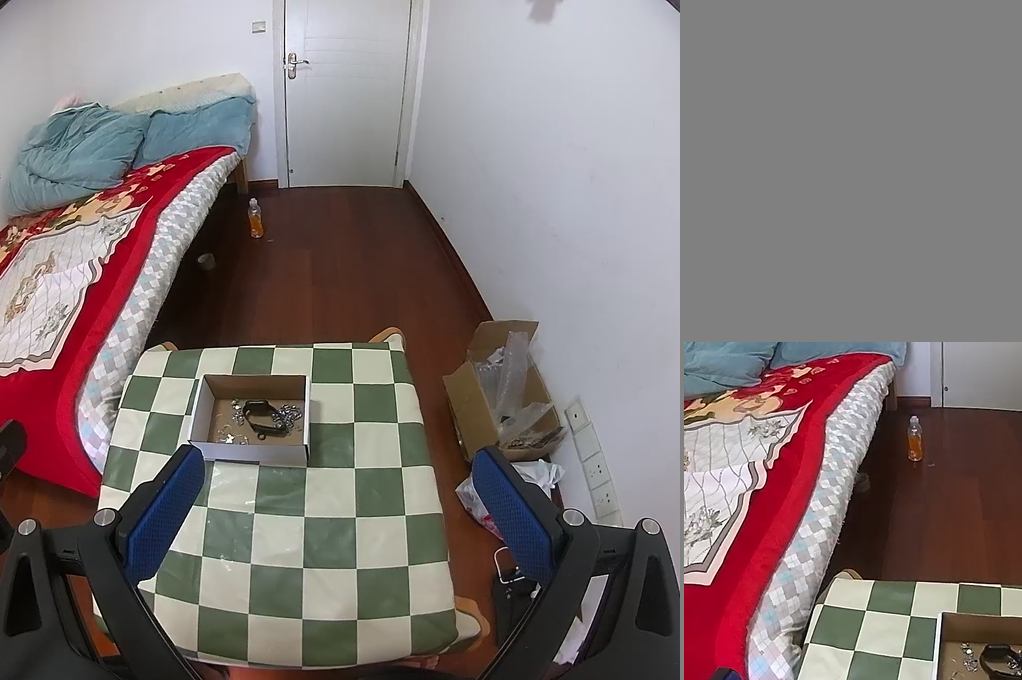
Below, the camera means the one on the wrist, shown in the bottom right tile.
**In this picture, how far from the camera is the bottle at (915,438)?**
174.8 cm

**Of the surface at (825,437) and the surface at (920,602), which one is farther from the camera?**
the surface at (825,437)

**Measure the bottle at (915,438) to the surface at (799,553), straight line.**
120.3 cm

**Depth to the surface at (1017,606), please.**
54.9 cm

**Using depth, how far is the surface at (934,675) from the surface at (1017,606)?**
23.1 cm

